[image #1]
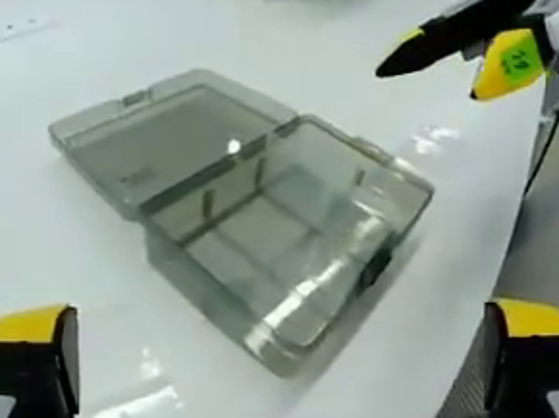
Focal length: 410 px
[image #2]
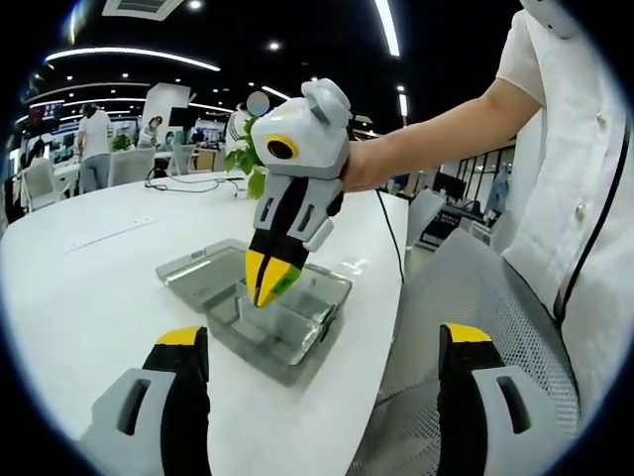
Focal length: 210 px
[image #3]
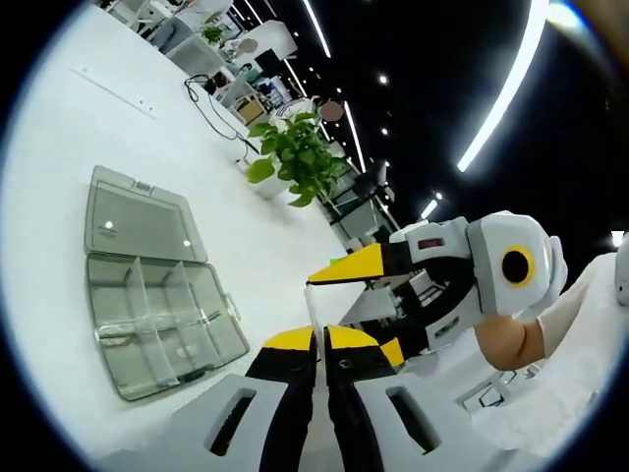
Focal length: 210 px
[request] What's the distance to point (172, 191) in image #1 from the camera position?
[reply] 9.2 in from the camera.
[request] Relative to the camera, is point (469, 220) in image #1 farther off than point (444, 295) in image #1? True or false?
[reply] True
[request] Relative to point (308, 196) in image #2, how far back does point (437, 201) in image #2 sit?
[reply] Around 34.8 in deeper.
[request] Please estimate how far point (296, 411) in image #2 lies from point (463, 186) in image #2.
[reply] It comes to 143.0 in.
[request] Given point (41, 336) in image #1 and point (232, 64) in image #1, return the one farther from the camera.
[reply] That would be point (232, 64) in image #1.
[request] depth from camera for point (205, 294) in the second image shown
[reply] It's roughly 8.7 in from the lens.
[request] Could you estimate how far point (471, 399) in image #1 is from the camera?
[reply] Maybe 8.8 in.
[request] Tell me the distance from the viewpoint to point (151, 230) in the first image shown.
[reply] I'd estimate 8.3 in.
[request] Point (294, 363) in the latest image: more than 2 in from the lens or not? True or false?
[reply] True
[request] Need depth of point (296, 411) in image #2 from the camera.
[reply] About 5.6 in.
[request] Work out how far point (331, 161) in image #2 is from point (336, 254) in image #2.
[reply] My estimate is 12.6 in.
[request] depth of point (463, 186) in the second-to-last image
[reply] About 108.4 in from the camera.
